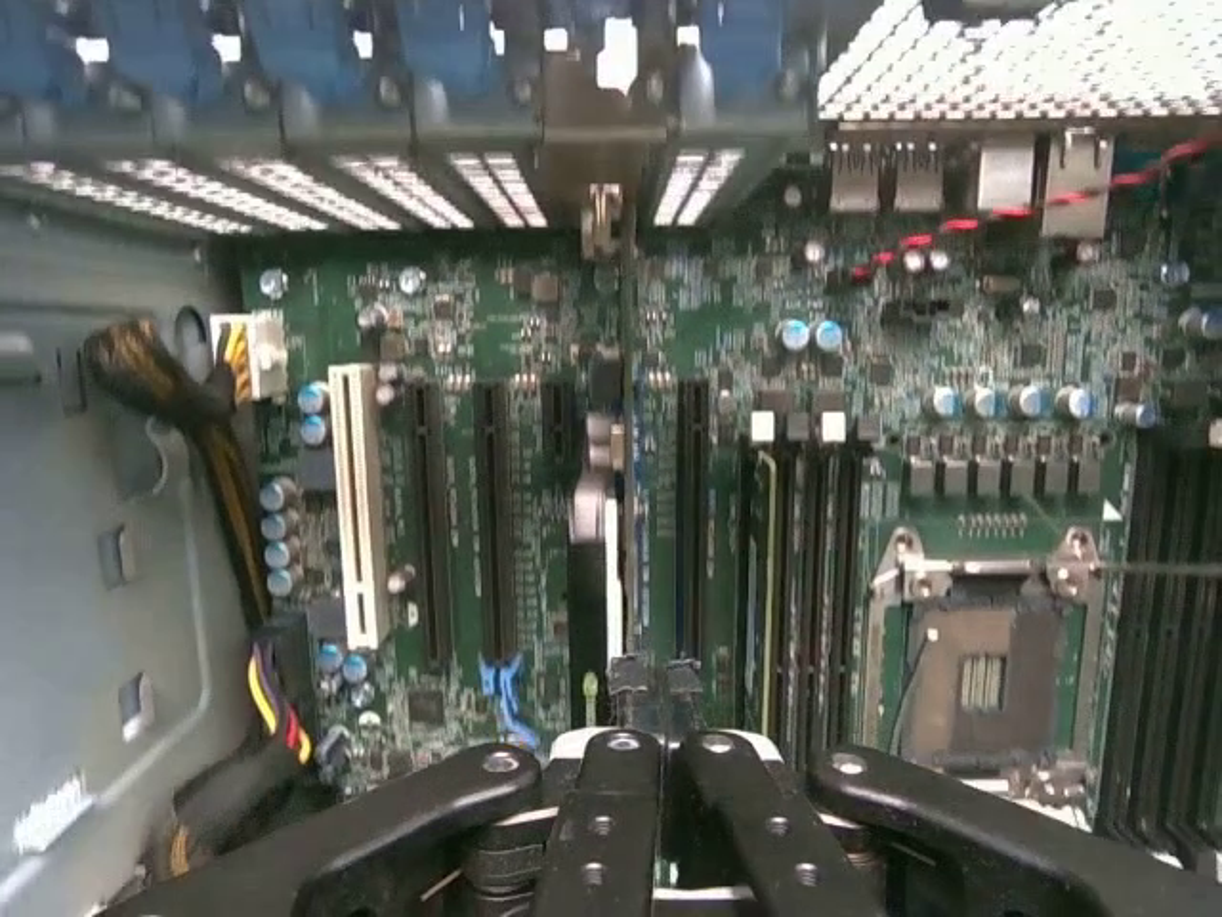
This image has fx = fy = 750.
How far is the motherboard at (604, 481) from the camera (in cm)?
23.4
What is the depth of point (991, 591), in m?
0.238
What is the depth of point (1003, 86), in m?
0.160
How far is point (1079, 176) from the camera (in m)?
0.193
